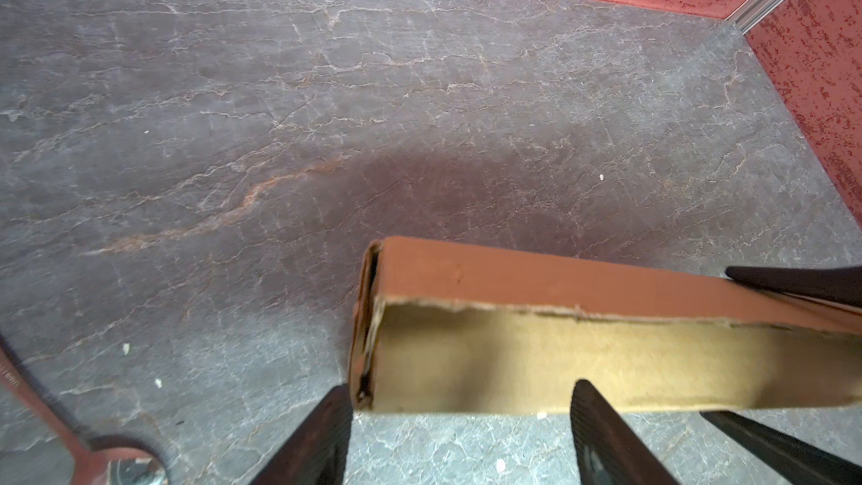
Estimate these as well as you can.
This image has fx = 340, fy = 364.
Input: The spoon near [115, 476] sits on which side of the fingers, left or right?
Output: Left
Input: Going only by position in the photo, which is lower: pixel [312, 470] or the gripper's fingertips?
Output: Pixel [312, 470]
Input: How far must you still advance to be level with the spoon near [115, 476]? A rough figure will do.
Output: Approximately 0.04m
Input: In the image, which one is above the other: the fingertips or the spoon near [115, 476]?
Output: The fingertips
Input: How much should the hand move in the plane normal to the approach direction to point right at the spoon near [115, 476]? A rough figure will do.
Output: Left: 0.19m and down: 0.12m
